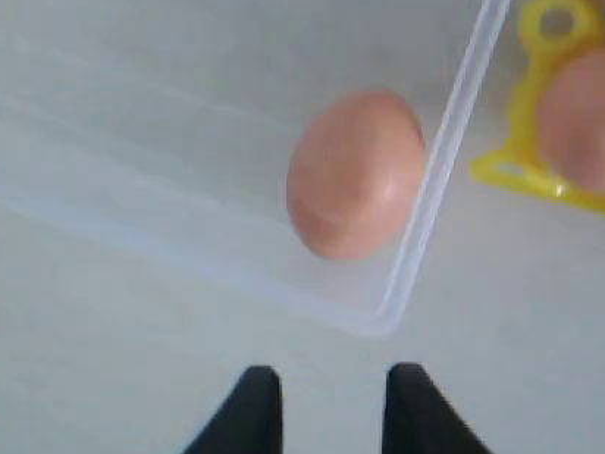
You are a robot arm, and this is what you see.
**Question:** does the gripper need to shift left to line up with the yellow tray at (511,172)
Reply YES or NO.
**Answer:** NO

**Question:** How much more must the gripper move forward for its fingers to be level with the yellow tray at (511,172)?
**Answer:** Roughly 10.8cm

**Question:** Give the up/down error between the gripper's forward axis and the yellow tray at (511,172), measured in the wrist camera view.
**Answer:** 1.1cm up

